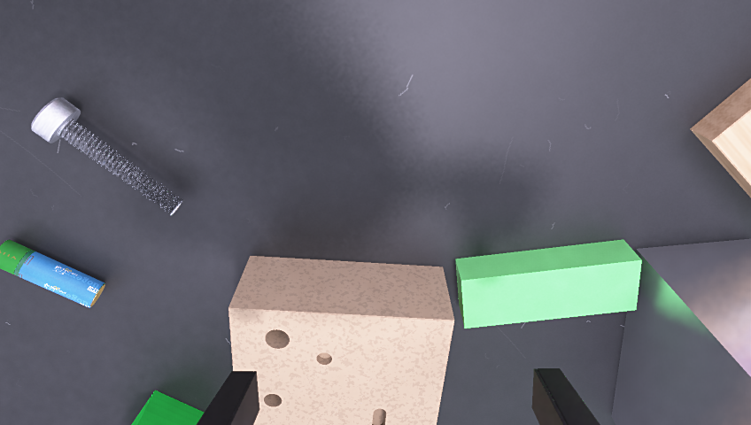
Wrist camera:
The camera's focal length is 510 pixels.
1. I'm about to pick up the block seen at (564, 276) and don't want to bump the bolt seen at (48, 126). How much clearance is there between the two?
13.7 cm.
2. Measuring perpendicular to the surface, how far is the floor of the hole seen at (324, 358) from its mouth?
0.4 cm.
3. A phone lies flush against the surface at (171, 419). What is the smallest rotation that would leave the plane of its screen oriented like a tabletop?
90 deg.
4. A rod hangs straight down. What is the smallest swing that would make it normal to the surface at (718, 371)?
90 deg.
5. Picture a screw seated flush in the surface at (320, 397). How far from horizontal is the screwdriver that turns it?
90 deg.
